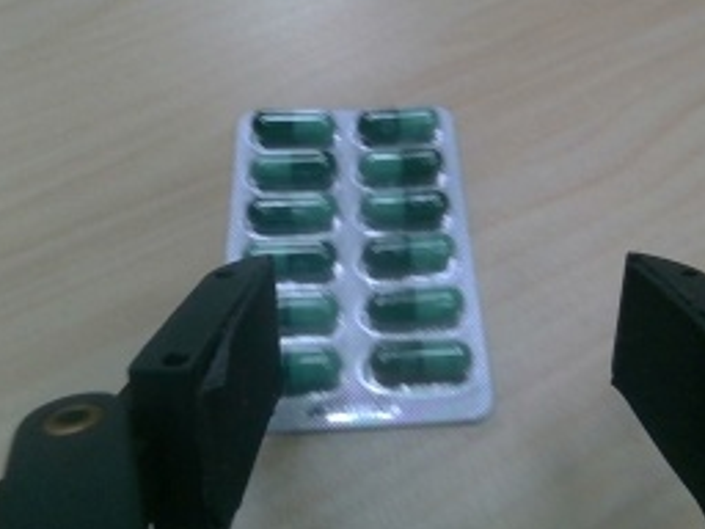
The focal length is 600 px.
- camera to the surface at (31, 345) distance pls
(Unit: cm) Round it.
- 14 centimeters
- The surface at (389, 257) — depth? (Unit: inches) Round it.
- 5 inches
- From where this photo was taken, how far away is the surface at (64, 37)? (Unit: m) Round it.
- 0.18 meters
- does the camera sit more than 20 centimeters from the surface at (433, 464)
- no
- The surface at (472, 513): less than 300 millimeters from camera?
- yes
